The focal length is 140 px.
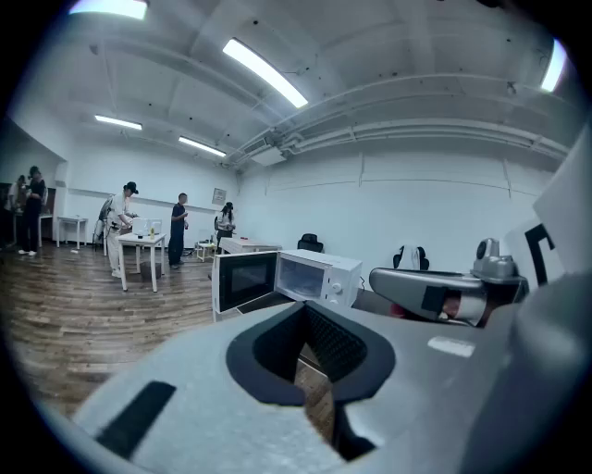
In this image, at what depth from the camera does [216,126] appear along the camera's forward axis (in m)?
2.552

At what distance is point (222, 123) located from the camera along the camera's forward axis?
2.483m

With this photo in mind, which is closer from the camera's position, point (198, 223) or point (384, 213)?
point (384, 213)

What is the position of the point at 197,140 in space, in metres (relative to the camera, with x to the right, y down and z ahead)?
(-2.634, -2.431, 2.722)

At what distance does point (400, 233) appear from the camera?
1.764 m

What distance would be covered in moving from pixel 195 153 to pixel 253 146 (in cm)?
223.1

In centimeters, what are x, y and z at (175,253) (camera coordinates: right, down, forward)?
(-269.7, 41.4, 243.1)

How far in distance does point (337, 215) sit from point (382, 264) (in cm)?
111.3

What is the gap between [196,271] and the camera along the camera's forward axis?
2.488 meters

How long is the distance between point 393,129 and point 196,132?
4.316 meters

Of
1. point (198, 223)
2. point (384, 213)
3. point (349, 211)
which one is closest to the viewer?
point (384, 213)

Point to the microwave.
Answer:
[319, 277]

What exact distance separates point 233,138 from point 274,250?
3.134 metres

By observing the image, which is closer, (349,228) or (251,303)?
(251,303)

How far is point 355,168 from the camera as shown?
2.260 m

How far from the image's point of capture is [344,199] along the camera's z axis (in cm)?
236.0

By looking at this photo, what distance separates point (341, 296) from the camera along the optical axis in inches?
21.01

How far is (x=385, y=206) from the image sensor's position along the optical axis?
6.331 feet
